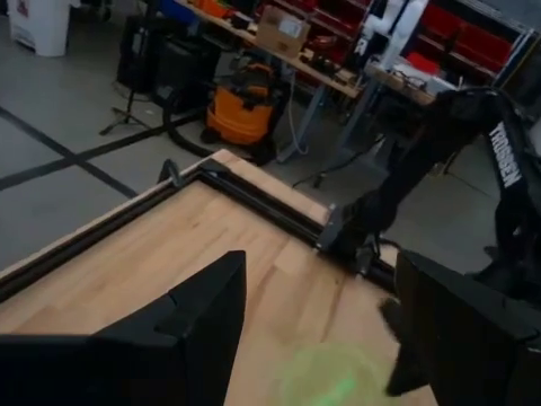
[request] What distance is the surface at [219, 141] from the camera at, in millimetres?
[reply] roughly 3025mm
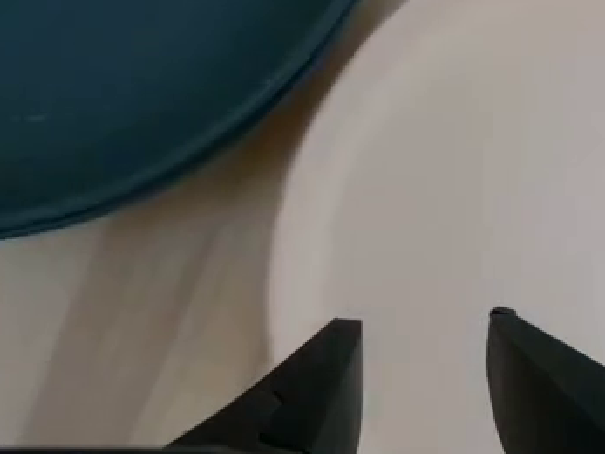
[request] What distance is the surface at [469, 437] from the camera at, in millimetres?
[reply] roughly 159mm
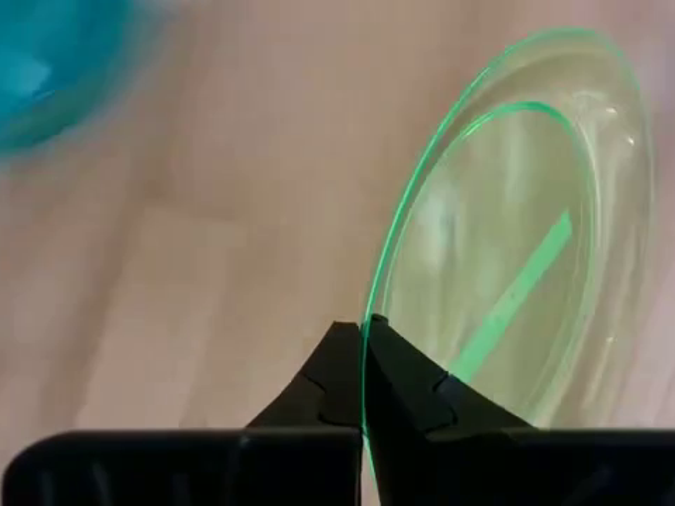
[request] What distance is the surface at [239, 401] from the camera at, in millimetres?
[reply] roughly 212mm
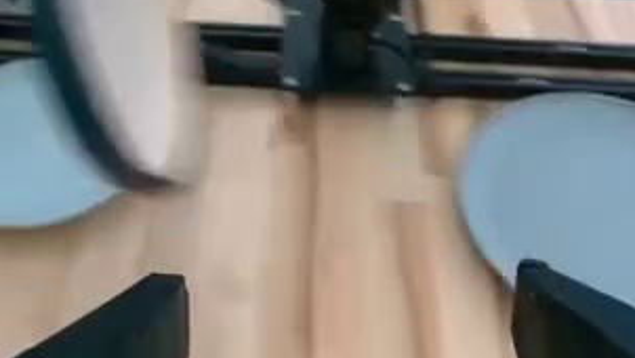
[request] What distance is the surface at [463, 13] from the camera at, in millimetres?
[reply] roughly 778mm
